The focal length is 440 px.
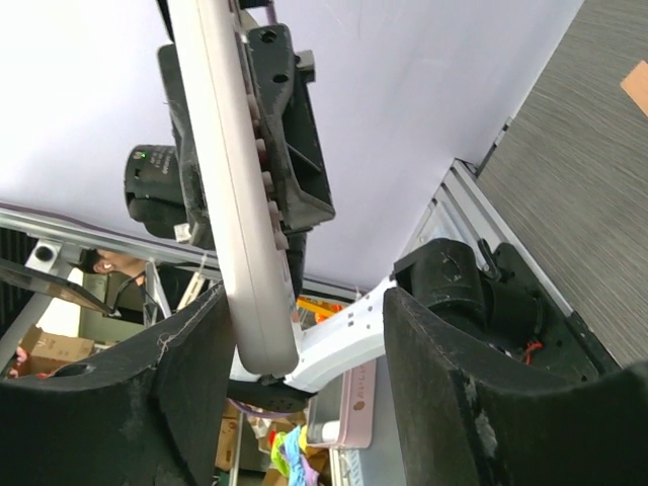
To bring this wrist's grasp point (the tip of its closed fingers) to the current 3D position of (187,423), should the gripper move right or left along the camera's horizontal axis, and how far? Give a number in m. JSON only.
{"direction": "left", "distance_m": 0.024}

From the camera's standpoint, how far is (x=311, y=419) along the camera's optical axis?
869 millimetres

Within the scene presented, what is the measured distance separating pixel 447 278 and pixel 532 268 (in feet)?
0.46

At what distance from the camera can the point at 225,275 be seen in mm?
120

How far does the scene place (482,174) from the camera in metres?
0.60

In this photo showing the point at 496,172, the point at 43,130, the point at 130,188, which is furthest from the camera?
the point at 43,130

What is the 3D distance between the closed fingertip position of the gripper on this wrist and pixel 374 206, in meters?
0.59

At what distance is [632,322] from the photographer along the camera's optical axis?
13.62 inches

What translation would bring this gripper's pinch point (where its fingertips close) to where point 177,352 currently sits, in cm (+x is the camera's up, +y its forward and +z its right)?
(-0.5, -6.2, -2.4)

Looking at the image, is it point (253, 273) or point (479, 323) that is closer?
point (253, 273)

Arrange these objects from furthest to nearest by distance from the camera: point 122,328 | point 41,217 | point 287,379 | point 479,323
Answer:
point 122,328, point 41,217, point 287,379, point 479,323

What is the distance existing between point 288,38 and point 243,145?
115 millimetres

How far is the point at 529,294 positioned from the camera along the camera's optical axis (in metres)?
0.44

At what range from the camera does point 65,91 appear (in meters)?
0.58

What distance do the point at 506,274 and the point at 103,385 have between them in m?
0.49

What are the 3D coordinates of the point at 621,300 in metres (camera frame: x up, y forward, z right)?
(-0.047, 0.361, 0.245)

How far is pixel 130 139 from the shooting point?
62.9 centimetres

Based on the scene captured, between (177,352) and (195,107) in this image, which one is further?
(195,107)

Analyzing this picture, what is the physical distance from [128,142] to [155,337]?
0.62m

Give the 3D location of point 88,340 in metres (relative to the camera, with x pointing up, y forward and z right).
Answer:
(-0.857, 3.785, -2.066)

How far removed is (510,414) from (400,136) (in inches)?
25.08

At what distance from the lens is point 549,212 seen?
464 millimetres

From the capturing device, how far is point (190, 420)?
0.10 metres

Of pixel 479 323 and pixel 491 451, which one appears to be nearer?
pixel 491 451

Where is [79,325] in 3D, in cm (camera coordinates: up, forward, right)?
(-76.1, 397.8, -225.7)

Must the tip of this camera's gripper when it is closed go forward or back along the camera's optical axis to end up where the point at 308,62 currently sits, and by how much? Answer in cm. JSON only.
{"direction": "forward", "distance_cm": 7.9}

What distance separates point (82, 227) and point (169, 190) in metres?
0.50
